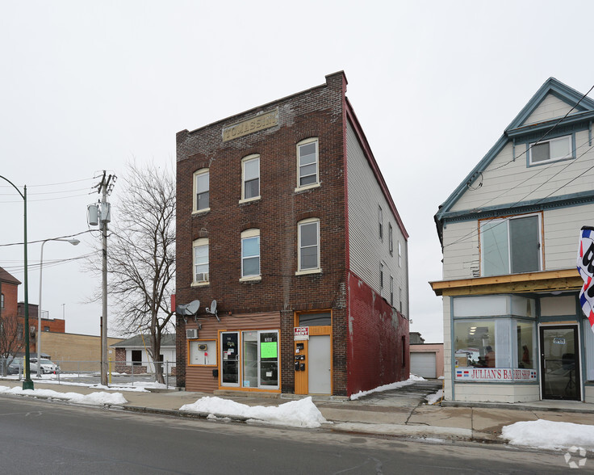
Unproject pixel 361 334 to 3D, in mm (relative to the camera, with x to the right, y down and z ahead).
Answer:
(2446, 3631, 19141)

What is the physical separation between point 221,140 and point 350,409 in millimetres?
12113

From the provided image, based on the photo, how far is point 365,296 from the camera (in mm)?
20078

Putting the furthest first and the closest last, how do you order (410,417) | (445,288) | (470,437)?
(445,288) > (410,417) > (470,437)

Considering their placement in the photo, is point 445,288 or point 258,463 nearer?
point 258,463

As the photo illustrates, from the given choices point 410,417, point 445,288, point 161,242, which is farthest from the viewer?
point 161,242

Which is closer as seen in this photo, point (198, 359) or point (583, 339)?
point (583, 339)

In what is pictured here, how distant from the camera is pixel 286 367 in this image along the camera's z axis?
59.4 feet

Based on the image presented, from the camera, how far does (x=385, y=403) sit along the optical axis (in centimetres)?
1620

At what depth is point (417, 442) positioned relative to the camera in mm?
10445

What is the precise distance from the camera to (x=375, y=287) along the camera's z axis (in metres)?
22.7

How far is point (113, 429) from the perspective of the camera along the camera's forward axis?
1155 centimetres

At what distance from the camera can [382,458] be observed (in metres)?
8.66

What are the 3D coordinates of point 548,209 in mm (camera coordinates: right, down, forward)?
(7533, -834, 15234)

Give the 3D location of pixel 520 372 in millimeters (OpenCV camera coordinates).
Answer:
(6539, 3938, 14898)

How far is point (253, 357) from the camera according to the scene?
63.0 ft

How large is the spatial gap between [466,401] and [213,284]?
10.5 m

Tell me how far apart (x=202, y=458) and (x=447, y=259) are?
10641 millimetres

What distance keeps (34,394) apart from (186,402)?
8173 millimetres

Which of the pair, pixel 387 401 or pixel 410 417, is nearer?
pixel 410 417

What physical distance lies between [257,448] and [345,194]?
10524 millimetres

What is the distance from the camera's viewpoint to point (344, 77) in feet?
60.1

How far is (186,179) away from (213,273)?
4.54 meters
